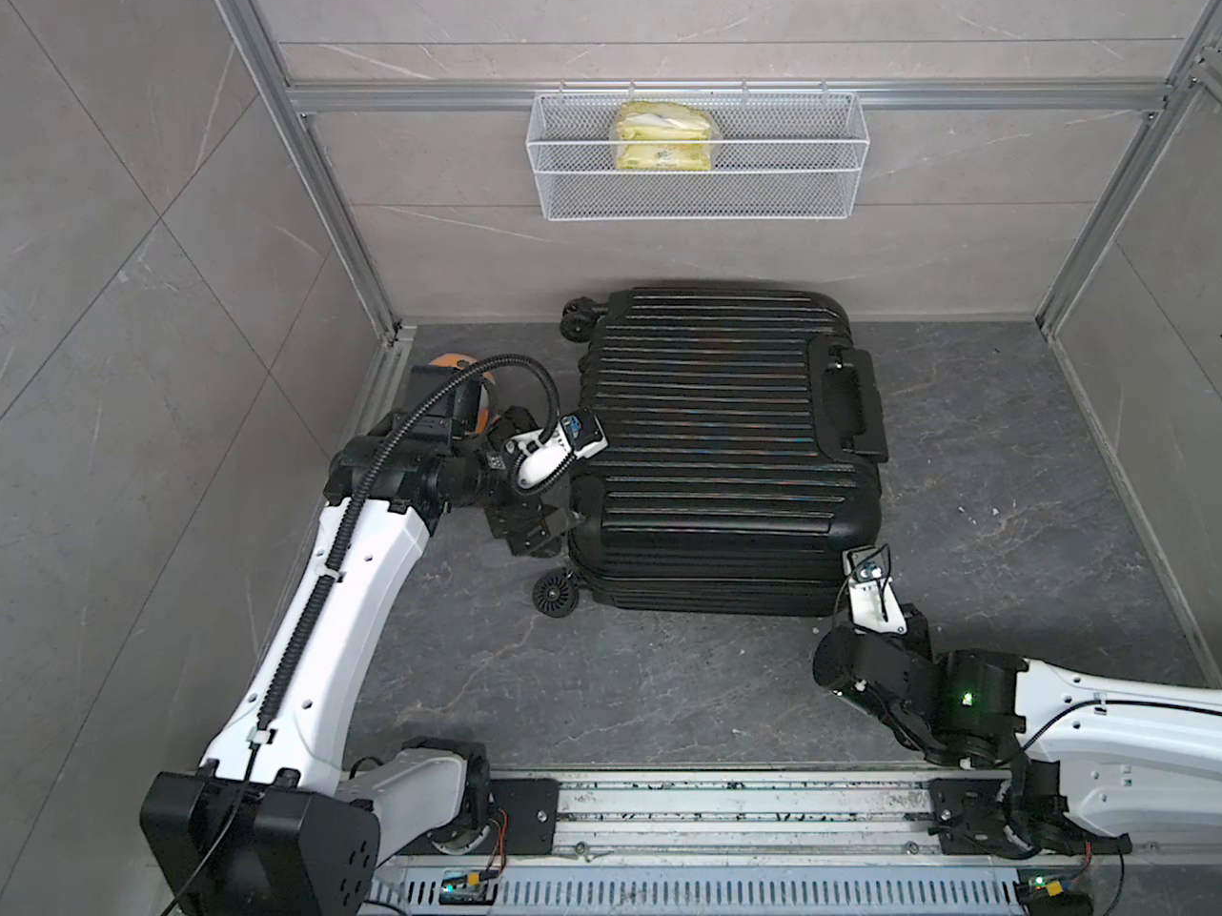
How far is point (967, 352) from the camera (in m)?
1.194
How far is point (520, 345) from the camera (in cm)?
120.4
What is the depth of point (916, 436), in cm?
107.6
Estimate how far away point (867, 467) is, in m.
0.807
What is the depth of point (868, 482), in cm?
79.7
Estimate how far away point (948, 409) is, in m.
1.117
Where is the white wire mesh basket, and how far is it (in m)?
(630, 156), 0.881 m
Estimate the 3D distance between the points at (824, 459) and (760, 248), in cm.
47.4
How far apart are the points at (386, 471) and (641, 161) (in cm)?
53.2
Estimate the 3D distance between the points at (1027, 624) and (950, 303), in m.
0.577
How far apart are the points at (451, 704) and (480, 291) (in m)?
0.681
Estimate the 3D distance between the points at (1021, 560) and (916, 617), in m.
0.324
